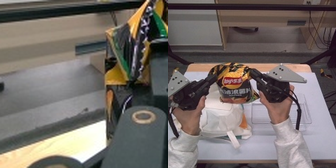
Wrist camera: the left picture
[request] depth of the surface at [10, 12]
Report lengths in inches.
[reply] Maybe 43.5 inches.
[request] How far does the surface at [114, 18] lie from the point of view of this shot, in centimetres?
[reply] Around 154.3 centimetres.
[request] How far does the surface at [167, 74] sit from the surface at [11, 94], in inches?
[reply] roughly 76.2 inches
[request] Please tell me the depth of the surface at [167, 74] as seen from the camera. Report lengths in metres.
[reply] Looks like 0.088 metres.
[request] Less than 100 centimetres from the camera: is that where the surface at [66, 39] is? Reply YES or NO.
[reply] NO
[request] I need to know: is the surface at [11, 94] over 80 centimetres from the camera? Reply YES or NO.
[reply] YES
